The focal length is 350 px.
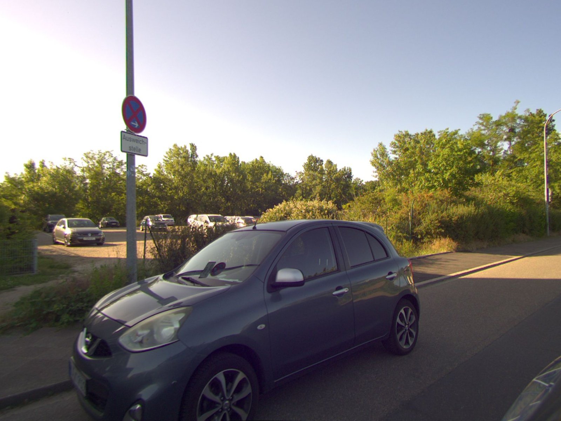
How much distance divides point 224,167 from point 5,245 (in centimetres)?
7150

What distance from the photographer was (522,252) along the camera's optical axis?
1455 centimetres

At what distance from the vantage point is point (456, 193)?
61.2 feet

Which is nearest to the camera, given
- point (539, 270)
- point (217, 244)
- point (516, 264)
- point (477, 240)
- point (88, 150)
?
point (217, 244)

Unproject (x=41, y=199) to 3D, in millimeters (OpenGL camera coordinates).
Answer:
(-27199, 1172, -38382)

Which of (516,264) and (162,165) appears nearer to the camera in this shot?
(516,264)

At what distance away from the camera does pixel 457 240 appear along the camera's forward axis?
588 inches

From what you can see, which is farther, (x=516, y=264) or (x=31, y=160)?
(x=31, y=160)

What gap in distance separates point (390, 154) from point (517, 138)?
51.0 ft

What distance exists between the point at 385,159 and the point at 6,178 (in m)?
42.4

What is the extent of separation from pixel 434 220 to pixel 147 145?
13.0 m

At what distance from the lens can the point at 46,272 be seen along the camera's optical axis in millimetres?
9016

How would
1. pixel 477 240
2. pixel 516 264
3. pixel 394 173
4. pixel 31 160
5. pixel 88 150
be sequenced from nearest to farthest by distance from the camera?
pixel 516 264 < pixel 477 240 < pixel 394 173 < pixel 31 160 < pixel 88 150

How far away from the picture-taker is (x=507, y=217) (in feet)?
62.5

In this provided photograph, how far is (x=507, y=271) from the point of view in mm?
9928

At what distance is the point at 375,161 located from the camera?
3737 centimetres

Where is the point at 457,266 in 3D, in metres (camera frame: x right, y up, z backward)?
(5.17, -1.59, -10.47)

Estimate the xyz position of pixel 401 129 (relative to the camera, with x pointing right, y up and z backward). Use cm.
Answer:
(1377, 885, -4023)

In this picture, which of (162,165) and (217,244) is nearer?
(217,244)

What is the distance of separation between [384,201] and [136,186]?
2349 inches

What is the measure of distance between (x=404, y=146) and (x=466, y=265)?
29.7 meters

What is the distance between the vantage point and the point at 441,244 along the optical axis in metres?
15.0

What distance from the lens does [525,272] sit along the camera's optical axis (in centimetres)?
962
